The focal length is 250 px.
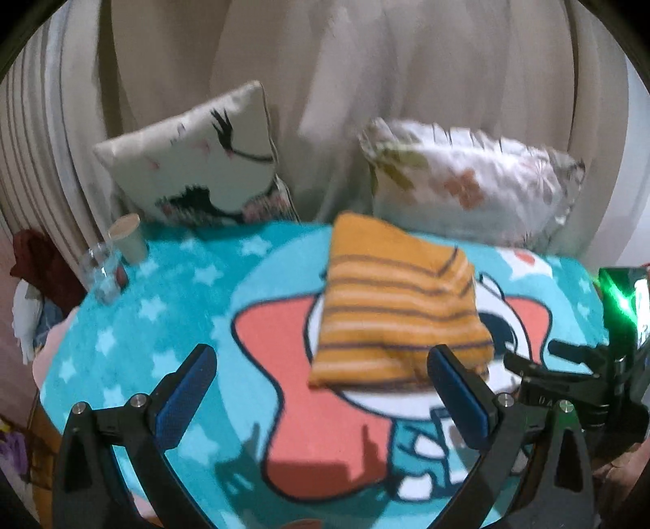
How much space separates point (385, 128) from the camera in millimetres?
326

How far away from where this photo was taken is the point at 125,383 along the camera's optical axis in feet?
0.792

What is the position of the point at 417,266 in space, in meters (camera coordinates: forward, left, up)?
(0.312, -0.125, 0.008)

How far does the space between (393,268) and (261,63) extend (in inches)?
14.89

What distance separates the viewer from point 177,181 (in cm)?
34.0

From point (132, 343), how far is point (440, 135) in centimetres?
58.9

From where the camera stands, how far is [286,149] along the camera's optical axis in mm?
406

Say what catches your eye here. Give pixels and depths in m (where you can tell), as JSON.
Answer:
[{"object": "clear glass", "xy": [102, 277]}, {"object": "pale cup", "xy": [128, 238], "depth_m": 0.358}]

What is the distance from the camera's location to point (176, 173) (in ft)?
1.069

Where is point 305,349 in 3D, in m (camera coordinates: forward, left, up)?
(0.297, 0.021, -0.095)

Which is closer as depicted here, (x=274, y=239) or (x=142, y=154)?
(x=142, y=154)

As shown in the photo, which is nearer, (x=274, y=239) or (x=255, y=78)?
(x=255, y=78)

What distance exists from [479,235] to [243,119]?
46.0cm

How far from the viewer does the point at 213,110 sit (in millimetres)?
256

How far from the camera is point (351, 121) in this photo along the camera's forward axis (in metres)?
0.355

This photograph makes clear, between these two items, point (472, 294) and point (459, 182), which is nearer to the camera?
point (472, 294)

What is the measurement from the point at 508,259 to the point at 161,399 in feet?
1.807

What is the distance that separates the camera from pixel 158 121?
1.103ft
